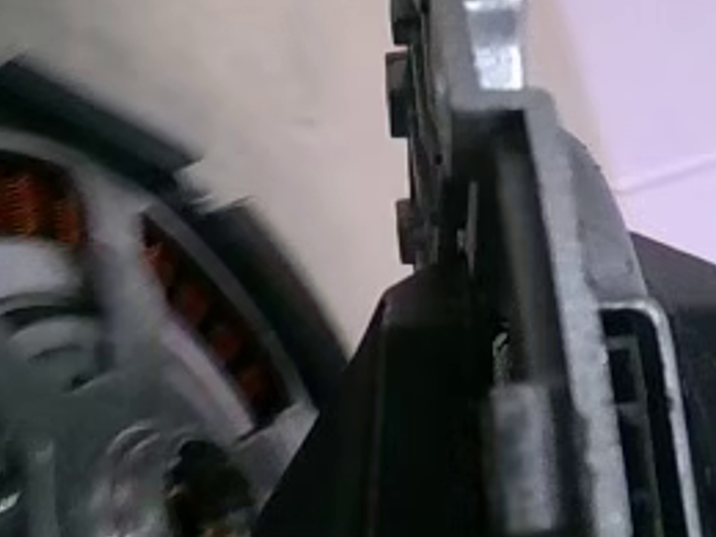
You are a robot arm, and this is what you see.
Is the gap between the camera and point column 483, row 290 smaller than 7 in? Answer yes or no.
yes

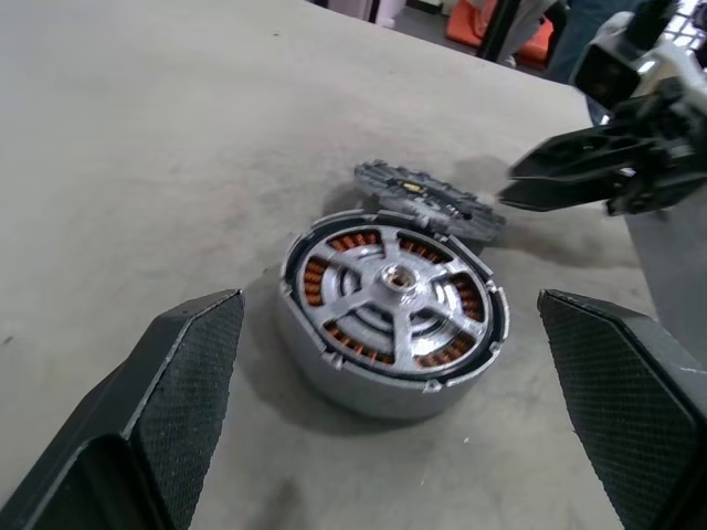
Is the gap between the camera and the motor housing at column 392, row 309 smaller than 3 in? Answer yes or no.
no

